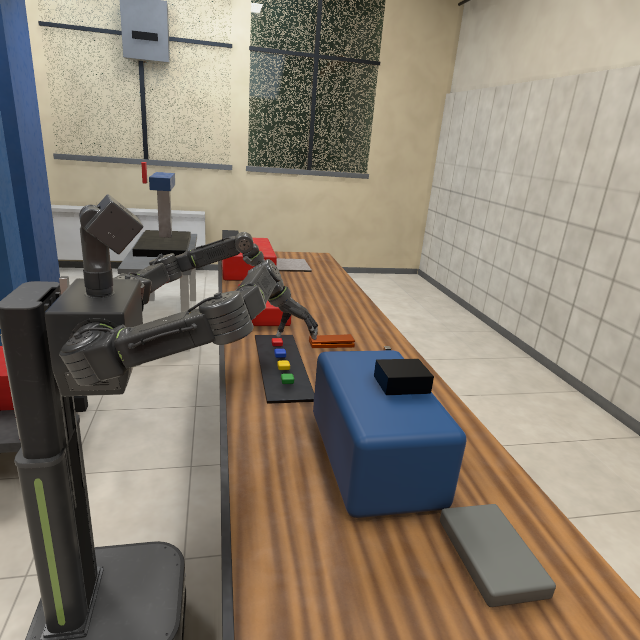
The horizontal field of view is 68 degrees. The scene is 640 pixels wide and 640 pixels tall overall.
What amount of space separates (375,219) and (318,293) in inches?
153.84

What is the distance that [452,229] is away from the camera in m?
5.673

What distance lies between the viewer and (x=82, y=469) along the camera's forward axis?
1400 millimetres

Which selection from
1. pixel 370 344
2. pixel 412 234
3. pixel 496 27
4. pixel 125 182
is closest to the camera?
pixel 370 344

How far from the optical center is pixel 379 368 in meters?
1.199

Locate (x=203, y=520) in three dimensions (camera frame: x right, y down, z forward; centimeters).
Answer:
(-54.0, 93.0, 219.3)

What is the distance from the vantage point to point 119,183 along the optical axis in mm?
5460

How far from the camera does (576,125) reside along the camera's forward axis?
12.184ft

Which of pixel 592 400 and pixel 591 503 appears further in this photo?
pixel 592 400

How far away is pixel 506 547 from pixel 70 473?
43.69 inches

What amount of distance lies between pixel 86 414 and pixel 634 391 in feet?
11.743

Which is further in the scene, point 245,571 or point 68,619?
point 68,619

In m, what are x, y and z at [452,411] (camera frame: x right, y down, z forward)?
(0.430, 0.297, 1.534)

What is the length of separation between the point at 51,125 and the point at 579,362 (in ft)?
18.638

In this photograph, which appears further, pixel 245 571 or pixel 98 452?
pixel 98 452

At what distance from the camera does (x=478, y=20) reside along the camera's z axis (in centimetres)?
518.9

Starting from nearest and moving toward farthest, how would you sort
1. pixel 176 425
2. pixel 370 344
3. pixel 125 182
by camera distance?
1. pixel 370 344
2. pixel 176 425
3. pixel 125 182

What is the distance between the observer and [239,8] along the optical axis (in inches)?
199.32

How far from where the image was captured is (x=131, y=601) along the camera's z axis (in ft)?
5.035

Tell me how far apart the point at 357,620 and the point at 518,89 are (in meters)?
4.826

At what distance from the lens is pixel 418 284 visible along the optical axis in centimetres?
615.8

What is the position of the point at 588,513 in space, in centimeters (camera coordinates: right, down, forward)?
(138.0, 99.4, 243.0)

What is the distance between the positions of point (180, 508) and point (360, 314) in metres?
1.266
